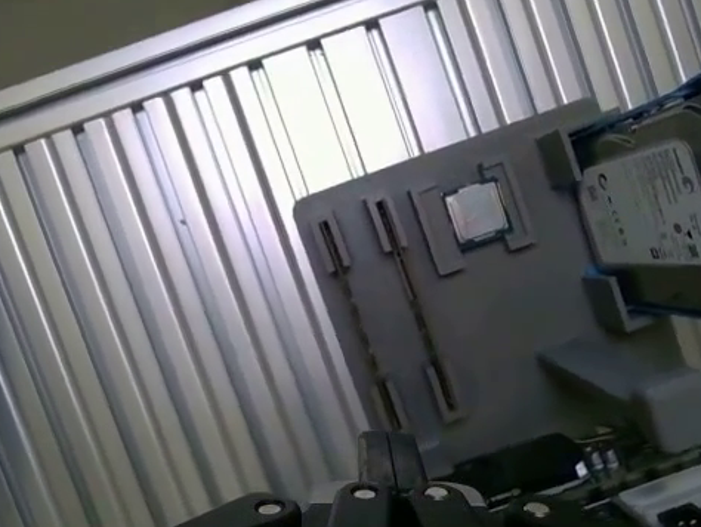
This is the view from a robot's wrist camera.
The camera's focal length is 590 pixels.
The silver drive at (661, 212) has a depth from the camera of 11.3 inches.
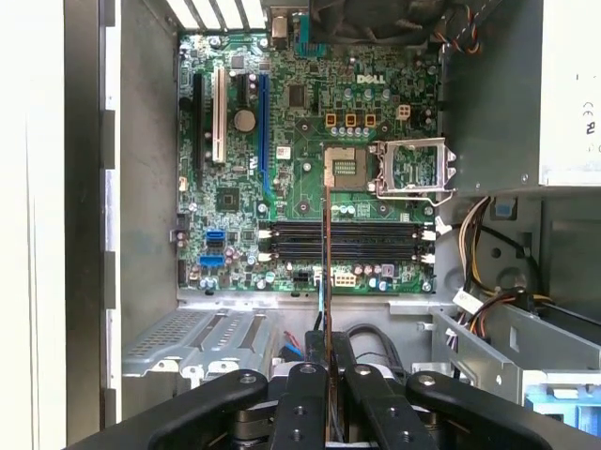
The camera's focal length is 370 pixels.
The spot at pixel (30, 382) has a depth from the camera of 14.3 inches.
